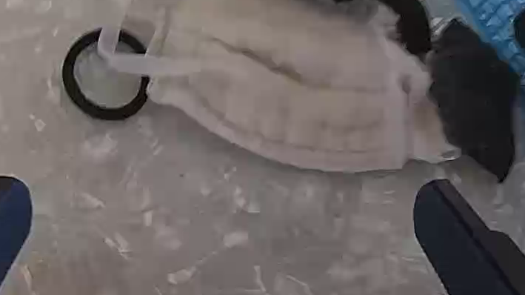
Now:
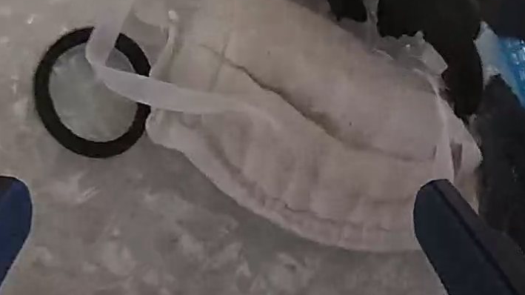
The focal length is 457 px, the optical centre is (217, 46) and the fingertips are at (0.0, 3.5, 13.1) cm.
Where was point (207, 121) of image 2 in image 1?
[193, 81]
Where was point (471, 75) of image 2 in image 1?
[416, 19]
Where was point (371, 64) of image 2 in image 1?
[326, 23]
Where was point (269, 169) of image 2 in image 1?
[247, 111]
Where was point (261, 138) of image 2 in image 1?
[238, 89]
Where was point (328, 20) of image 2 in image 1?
out of view
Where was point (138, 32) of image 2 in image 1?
[133, 27]
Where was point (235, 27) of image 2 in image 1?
[208, 11]
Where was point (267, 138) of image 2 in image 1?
[243, 89]
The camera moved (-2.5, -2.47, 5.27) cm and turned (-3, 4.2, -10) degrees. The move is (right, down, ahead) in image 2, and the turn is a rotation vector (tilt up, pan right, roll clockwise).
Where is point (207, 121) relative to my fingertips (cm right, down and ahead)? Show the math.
In image 1: (193, 81)
Lens distortion: small
Without the rotation = (193, 81) rotated by (3, -4.2, 10) degrees = (156, 50)
Parallax in y = 50 - 121 = -71 px
Pixels from centre = 50 - 46 = 4 px
Depth = (focal length * move down - pixels from centre * move ahead) / parallax = (457 * (-2.47) - 4 * 5.27) / (-71) = (-1128.79 - 21.08) / (-71) = -1149.87 / (-71) = 16.2 cm
Right of the camera = (x - centre x) * depth / focal length = (207 - 217) * 16.2 / 457 = -0.4 cm
Down from the camera = (y - centre y) * depth / focal length = (121 - 46) * 16.2 / 457 = 2.7 cm
From the fingertips = (right, down, depth) - fingertips = (-0.4, 2.7, 16.2) - (0.0, 3.5, 13.1) = (-0.4, -0.8, 3.1) cm
Would the fingertips close on that exact spot? no
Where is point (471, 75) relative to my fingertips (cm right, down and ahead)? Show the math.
In image 1: (416, 19)
Lens distortion: too large to triangulate
Estimated depth ≈ 19.9 cm
Right of the camera ≈ 12.5 cm
Down from the camera ≈ 1.4 cm
From the fingertips = (right, down, depth) - fingertips = (12.5, 1.4, 19.9) - (0.0, 3.5, 13.1) = (12.5, -2.1, 6.8) cm
Would the fingertips close on that exact spot? no
